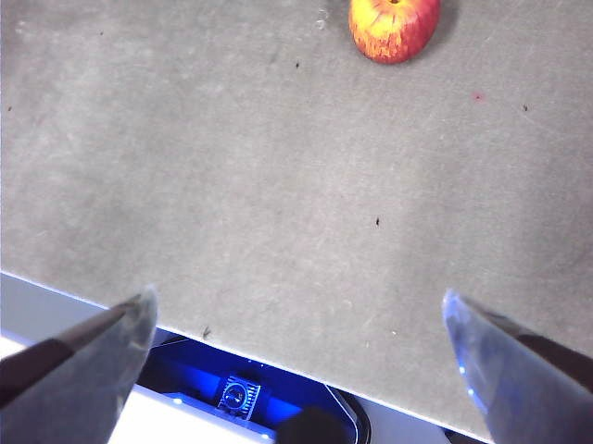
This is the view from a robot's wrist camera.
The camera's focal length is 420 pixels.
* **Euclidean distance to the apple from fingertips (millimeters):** 253
